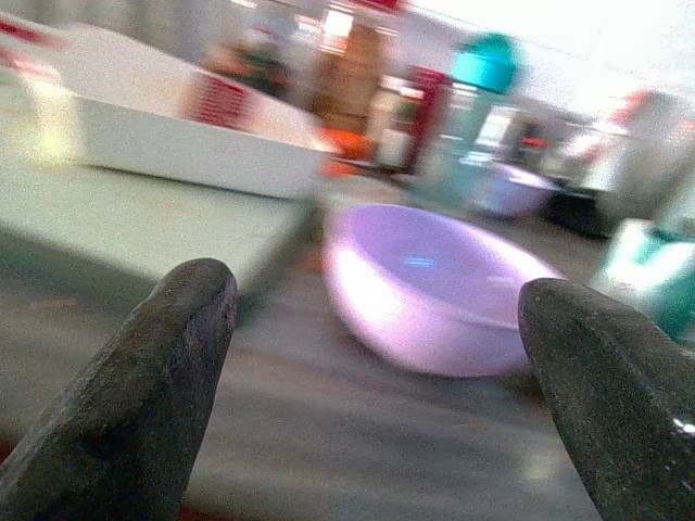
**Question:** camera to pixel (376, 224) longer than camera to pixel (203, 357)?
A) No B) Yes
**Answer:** B

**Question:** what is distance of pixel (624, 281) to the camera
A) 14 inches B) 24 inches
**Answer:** A

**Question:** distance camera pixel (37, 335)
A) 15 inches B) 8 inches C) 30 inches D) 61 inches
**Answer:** B

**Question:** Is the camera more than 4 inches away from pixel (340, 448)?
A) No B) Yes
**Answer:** B

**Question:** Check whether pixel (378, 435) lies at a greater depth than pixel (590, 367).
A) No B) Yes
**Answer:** B

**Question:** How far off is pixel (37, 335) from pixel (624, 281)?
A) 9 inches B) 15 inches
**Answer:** B

